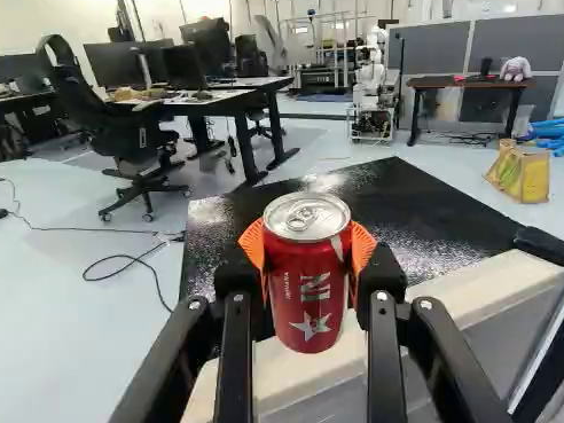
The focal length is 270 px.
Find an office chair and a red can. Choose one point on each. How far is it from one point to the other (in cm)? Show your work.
Office chair: at (120, 136), depth ≈ 175.5 cm
Red can: at (307, 295), depth ≈ 17.3 cm
Difference in the image plane ≈ 127.2 cm
Depth difference = 175.5 - 17.3 = 158.2 cm
Straight-line distance = √(difference in the image plane² + depth difference²) = √(127.2² + 158.2²) = 203.0 cm
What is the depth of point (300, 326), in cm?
18.6
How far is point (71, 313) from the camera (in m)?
1.303
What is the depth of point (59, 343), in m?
1.163
